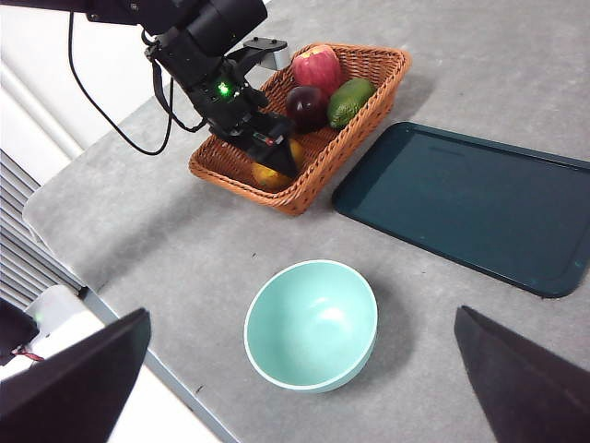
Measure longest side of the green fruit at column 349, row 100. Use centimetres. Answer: The length of the green fruit at column 349, row 100 is about 7.4 cm.
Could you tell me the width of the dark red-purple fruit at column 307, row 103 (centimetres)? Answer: The dark red-purple fruit at column 307, row 103 has a width of 5.5 cm.
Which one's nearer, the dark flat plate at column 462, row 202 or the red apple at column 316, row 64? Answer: When the dark flat plate at column 462, row 202 and the red apple at column 316, row 64 are compared by distance to the camera, the closer is the dark flat plate.
